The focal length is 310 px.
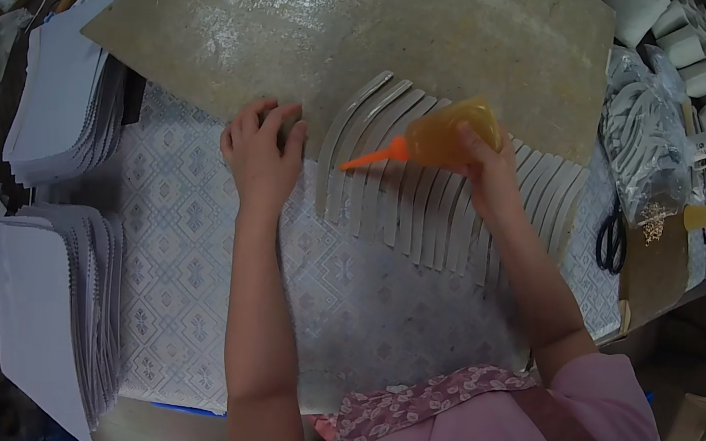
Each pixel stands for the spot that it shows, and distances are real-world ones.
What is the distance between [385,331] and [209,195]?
11.13 inches

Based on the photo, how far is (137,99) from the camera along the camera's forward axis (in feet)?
1.119

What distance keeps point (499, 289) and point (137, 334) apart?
517 mm

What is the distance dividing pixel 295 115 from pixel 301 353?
0.992 feet

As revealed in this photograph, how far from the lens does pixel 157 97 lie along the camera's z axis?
352 mm

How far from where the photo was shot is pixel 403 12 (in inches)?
15.26

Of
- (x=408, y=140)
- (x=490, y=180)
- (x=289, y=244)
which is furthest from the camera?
(x=289, y=244)

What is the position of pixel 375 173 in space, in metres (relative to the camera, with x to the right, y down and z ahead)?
(0.028, -0.057, 0.377)

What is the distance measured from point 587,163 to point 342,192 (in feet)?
1.404

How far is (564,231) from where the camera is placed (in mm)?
406

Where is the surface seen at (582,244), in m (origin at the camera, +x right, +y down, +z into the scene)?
(0.401, 0.044, 0.422)

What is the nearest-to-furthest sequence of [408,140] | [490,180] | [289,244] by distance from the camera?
[490,180] → [408,140] → [289,244]

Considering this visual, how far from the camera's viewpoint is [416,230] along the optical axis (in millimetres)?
380

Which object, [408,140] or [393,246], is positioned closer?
[408,140]

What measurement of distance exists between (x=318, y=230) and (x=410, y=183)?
129mm

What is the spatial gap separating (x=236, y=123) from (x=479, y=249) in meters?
0.351

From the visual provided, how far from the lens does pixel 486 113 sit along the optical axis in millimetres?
287

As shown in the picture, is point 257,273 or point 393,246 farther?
point 393,246

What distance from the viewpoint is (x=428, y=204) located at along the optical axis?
0.382 meters

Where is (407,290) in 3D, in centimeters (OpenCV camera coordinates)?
(6.9, 8.8, 37.9)

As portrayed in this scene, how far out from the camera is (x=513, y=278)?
1.136 feet

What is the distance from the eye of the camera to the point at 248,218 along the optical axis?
0.314m

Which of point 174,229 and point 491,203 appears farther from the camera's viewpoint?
point 174,229
